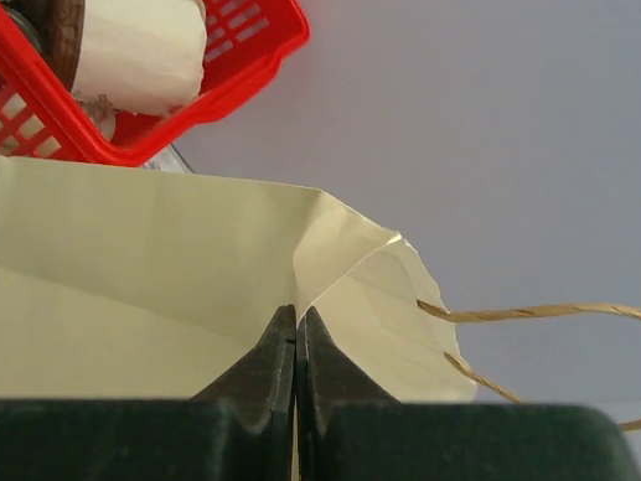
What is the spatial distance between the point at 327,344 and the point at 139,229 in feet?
0.422

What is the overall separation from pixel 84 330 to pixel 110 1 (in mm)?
280

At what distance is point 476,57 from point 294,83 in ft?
0.648

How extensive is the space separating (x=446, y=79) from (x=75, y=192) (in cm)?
38.8

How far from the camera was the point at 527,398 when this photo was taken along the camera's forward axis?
0.667 m

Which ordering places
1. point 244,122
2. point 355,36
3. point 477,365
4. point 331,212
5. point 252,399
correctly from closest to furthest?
1. point 252,399
2. point 331,212
3. point 355,36
4. point 244,122
5. point 477,365

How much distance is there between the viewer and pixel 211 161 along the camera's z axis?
25.93 inches

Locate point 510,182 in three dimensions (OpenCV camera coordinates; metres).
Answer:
(0.200, -0.061, 0.524)

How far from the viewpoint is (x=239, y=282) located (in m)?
0.186

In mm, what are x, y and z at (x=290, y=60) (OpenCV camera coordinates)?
(-33, -200, 544)

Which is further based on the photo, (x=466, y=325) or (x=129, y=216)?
(x=466, y=325)

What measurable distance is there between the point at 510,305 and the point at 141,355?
51.2 centimetres

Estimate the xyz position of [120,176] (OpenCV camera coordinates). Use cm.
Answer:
(-8.9, -2.8, 21.4)

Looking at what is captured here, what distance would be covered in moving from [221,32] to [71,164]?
361mm

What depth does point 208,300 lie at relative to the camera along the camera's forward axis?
0.191m

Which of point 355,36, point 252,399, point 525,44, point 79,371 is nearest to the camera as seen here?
point 252,399

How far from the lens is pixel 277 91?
0.570 metres

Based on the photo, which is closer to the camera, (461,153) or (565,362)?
(461,153)

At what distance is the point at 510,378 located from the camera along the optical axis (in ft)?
2.171

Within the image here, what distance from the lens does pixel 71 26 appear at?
354 mm

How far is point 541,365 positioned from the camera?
2.071 feet

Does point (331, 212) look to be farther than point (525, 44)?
No

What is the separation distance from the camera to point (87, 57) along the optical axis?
1.205 feet
